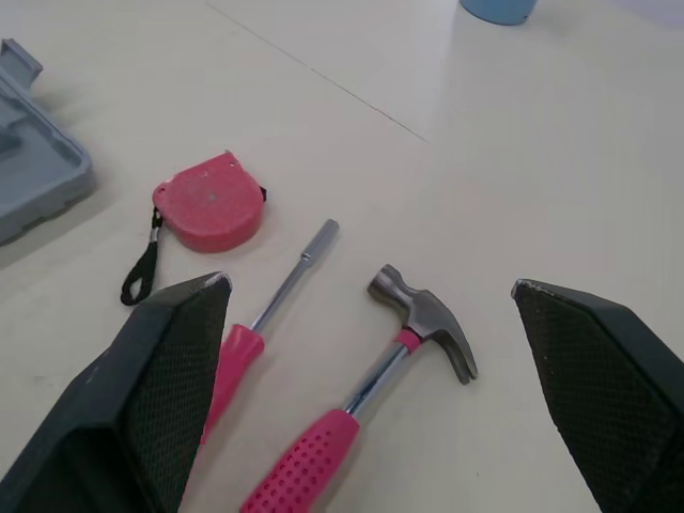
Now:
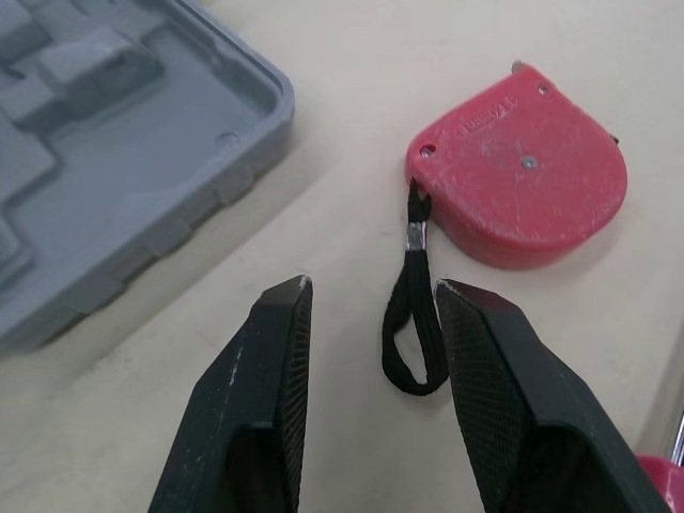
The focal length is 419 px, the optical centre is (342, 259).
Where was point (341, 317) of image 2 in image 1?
[101, 271]
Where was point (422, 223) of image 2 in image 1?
[156, 228]
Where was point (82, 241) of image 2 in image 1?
out of view
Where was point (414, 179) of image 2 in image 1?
[154, 205]
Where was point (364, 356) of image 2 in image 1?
[109, 288]
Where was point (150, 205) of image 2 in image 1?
out of view
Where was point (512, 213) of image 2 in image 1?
[195, 220]
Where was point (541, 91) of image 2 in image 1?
[231, 164]
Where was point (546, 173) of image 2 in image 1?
[219, 203]
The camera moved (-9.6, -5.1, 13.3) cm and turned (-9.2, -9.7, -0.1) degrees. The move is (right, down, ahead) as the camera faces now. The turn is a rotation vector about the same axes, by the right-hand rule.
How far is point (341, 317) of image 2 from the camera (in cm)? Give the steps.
Match in image 1: (101, 271)
Lens distortion: small
Corrected for the turn = (101, 271) rotated by (9.2, 9.7, 0.1) degrees = (186, 205)
Shift in x = 186 - 341 = -155 px
Pixels from centre = 186 - 342 = -156 px
Depth = (focal length × move right - pixels from centre × move ahead) / shift = (419 × (-9.6) - (-156) × 13.3) / (-155) = (-4022.4 - (-2074.8)) / (-155) = -1947.6 / (-155) = 12.6 cm
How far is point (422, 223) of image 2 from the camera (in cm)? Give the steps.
Match in image 1: (156, 228)
Lens distortion: small
Corrected for the turn = (156, 228) rotated by (9.2, 9.7, 0.1) degrees = (233, 162)
Shift in x = 233 - 422 = -189 px
Pixels from centre = 233 - 342 = -109 px
Depth = (focal length × move right - pixels from centre × move ahead) / shift = (419 × (-9.6) - (-109) × 13.3) / (-189) = (-4022.4 - (-1449.7)) / (-189) = -2572.7 / (-189) = 13.6 cm
